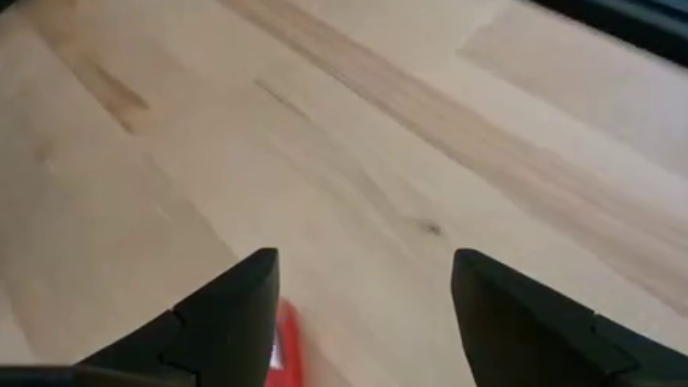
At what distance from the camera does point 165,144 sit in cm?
25.8

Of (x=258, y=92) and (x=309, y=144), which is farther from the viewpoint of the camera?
(x=258, y=92)

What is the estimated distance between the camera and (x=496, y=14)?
0.832 ft

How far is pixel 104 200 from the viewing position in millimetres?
248

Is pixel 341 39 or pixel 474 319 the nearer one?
pixel 474 319

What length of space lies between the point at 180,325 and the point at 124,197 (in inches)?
7.84

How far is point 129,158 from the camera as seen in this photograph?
25.8 cm

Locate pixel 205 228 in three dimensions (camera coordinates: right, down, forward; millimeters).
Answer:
(-64, 16, 228)

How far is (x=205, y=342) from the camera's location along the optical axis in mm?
64

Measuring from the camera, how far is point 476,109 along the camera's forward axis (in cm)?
22.9

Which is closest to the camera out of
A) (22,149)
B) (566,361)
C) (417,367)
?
(566,361)

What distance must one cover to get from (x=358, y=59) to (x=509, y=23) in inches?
2.98

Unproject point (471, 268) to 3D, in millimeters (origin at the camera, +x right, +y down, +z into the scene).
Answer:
(24, 14, 96)

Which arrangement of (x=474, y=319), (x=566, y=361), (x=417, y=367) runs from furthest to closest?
(x=417, y=367) > (x=474, y=319) > (x=566, y=361)

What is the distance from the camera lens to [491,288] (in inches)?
3.42

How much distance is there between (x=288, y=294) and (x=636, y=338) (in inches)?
5.91

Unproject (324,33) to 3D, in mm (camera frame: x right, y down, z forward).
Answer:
(-11, -88, 272)

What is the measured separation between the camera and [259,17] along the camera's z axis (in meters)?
0.29

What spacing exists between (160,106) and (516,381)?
0.24m

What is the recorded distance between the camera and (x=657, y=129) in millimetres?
206

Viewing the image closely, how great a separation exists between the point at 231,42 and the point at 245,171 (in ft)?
0.30

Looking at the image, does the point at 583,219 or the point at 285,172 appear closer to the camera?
the point at 583,219

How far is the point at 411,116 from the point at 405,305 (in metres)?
0.09
